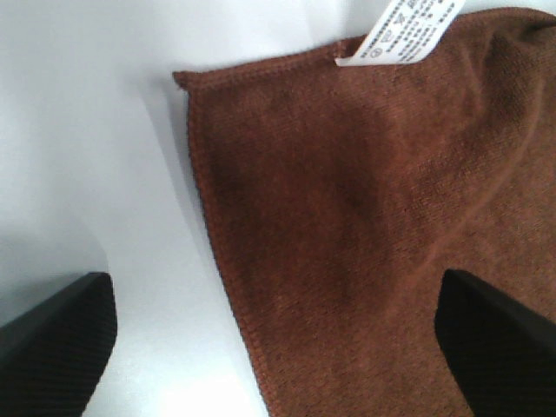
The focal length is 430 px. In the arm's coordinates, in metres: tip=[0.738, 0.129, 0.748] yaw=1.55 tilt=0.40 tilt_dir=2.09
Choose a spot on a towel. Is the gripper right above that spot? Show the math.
Towel: pixel (365, 218)
Going straight down, the gripper lands at: (252, 276)
Gap right in the image ~ 0.043 m
Gap up in the image ~ 0.017 m
Image right, in the arm's axes = (cos(yaw), sin(yaw)) = (cos(1.55), sin(1.55)) = (0.021, 1.000)
Image up, in the arm's axes = (-sin(yaw), cos(yaw)) = (-1.000, 0.021)
Move = gap right * image right + gap up * image up = 0.043 * (0.021, 1.000) + 0.017 * (-1.000, 0.021) = (-0.016, 0.043) m
Goal = tip + move = (0.738, 0.129) + (-0.016, 0.043) = (0.722, 0.172) m
Distance to move = sqrt((-0.016)**2 + 0.043**2) = 0.046 m
Lined up (within 0.02 m)? 0.046 >= 0.02, so no
